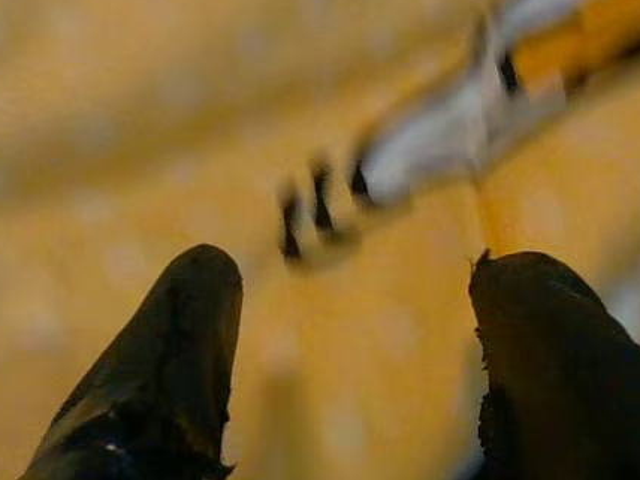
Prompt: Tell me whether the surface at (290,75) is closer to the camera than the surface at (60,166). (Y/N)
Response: N

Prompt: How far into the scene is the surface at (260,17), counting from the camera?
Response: around 19 centimetres

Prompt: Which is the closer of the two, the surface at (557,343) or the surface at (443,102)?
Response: the surface at (557,343)

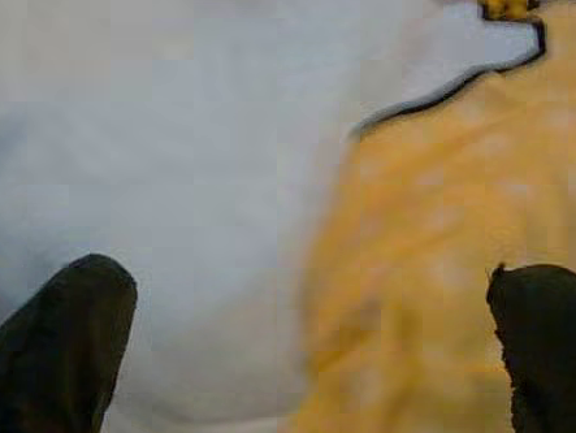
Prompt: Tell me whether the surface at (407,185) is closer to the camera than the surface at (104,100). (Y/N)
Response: Y

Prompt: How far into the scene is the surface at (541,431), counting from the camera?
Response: around 8 centimetres

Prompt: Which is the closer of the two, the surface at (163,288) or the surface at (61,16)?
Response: the surface at (163,288)

